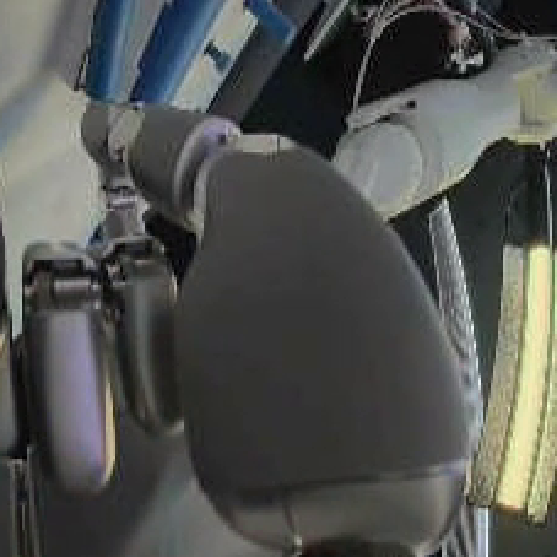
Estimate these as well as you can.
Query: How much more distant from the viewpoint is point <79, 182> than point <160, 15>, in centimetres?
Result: Point <79, 182> is 7.2 cm farther back.
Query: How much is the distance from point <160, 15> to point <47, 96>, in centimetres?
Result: About 5.7 cm.
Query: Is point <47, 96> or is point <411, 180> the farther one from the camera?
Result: Farther: point <411, 180>
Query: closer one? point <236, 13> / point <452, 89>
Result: Point <236, 13> is closest.
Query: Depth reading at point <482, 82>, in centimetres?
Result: The camera is 42.0 cm from point <482, 82>.
